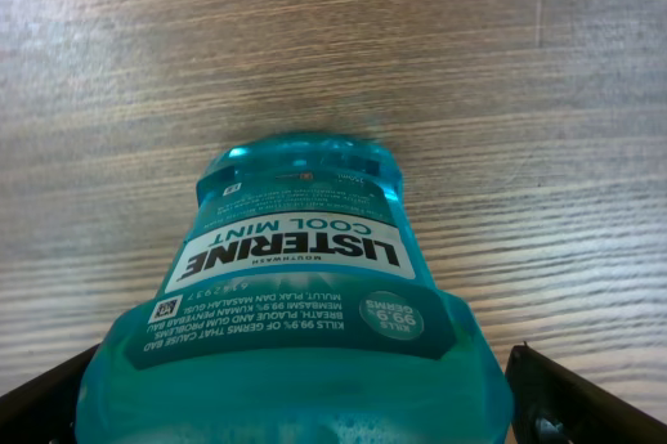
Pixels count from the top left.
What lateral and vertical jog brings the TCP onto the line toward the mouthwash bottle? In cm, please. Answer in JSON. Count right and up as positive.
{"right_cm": -0.2, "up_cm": 2.6}

